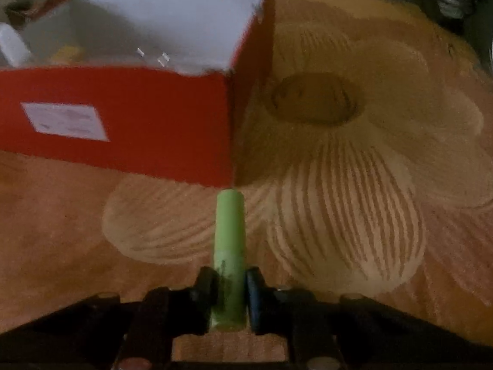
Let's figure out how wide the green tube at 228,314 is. 1.3 centimetres
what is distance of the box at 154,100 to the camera 18.8 centimetres
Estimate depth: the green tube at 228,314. 12.1 centimetres
